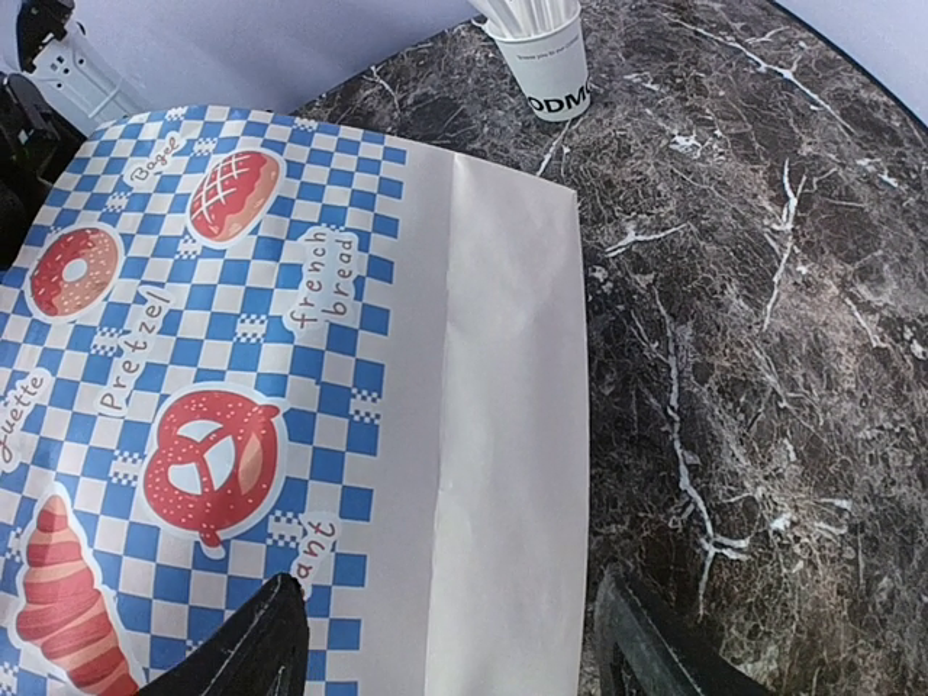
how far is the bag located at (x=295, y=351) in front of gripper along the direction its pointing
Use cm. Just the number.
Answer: 9.5
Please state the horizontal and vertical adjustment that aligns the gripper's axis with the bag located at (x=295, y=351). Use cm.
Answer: left 5.7, then up 1.1
